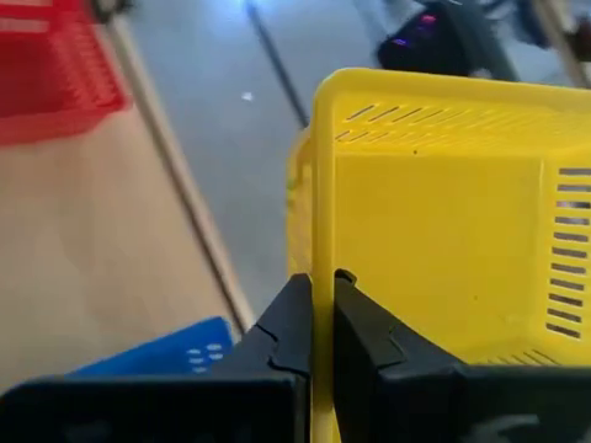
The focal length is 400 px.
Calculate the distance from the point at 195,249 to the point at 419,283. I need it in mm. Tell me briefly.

The point at 195,249 and the point at 419,283 sit about 228 mm from each other.

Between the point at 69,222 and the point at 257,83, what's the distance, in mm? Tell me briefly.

The point at 69,222 and the point at 257,83 are 1634 mm apart.

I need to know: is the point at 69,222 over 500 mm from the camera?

no

